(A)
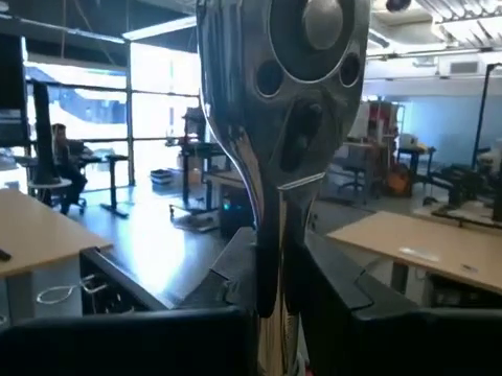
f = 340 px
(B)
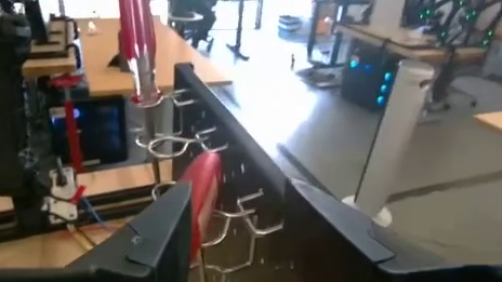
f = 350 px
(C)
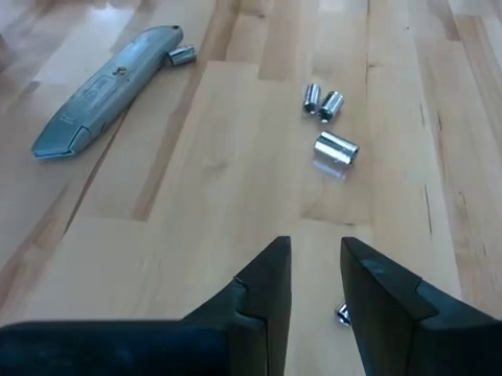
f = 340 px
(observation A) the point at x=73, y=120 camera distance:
4.30 m
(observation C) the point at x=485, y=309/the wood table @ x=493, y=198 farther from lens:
the wood table @ x=493, y=198
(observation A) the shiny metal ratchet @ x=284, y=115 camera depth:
0.08 m
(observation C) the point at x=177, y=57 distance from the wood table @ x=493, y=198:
0.25 m
